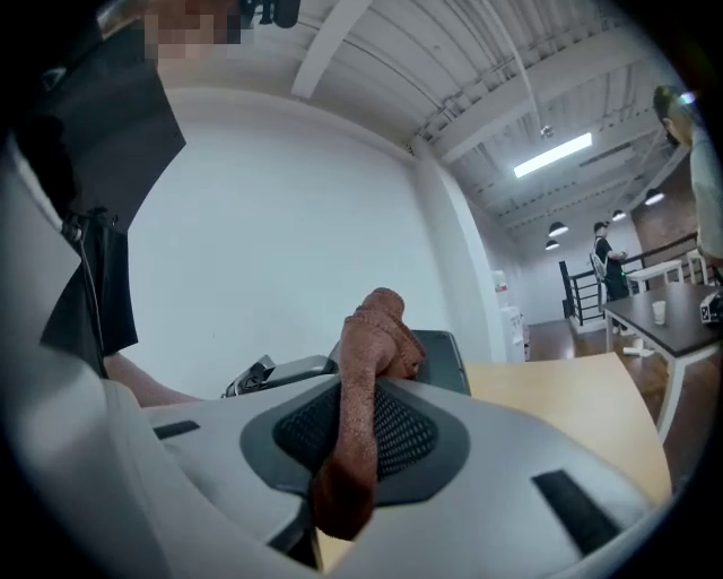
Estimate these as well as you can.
Query: what depth is the surface at (491,201) at
Options: 2.68 m | 1.55 m | 4.63 m | 0.90 m
Result: 2.68 m
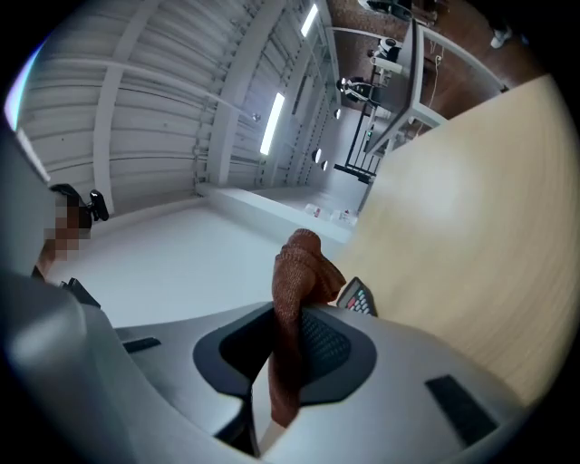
Query: what depth is the surface at (269,218) at
Options: 3.33 m | 1.60 m
Result: 1.60 m
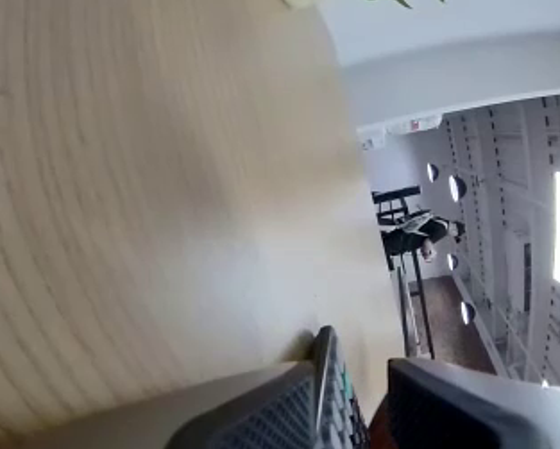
Query: what depth is the surface at (471,294) at
Options: 2.14 m | 8.30 m | 16.37 m | 4.21 m
Result: 4.21 m
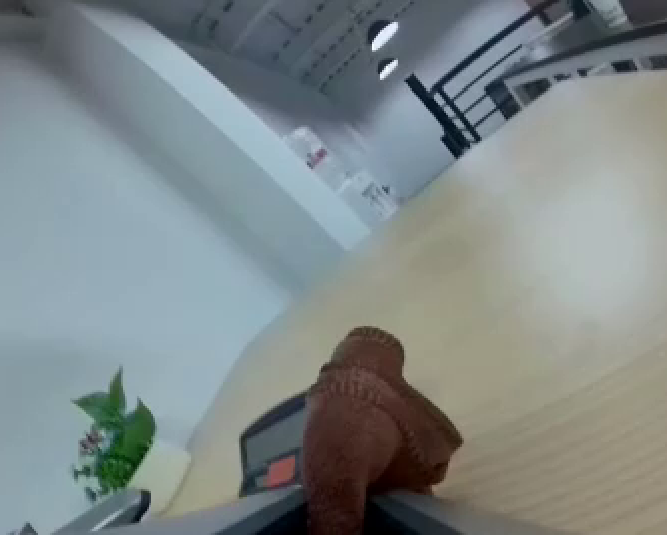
Query: what depth is the surface at (390,218) at
Options: 0.67 m | 0.39 m
Result: 0.67 m
